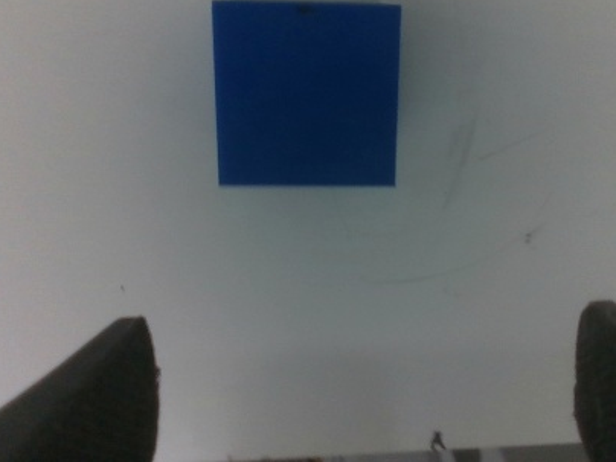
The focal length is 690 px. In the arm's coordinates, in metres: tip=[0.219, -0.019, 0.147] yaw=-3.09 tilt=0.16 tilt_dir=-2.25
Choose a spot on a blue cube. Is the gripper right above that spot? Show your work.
Blue cube: pixel (305, 93)
Where the gripper would land: (322, 184)
Error right in the picture ≈ -0.006 m
Error up in the picture ≈ 0.037 m
Picture right, in the arm's axes = (cos(yaw), sin(yaw)) = (cos(-3.09), sin(-3.09)) = (-0.999, -0.052)
Picture up, in the arm's axes = (-sin(yaw), cos(yaw)) = (0.052, -0.999)
Move = error right × picture right + error up × picture up = -0.006 × (-0.999, -0.052) + 0.037 × (0.052, -0.999) = (0.008, -0.037) m
Goal = tip + move = (0.219, -0.019) + (0.008, -0.037) = (0.227, -0.056) m
Length of the move = √(0.008² + (-0.037)²) = 0.038 m
Lined up (within 0.02 m)? 0.038 ≥ 0.02, so no
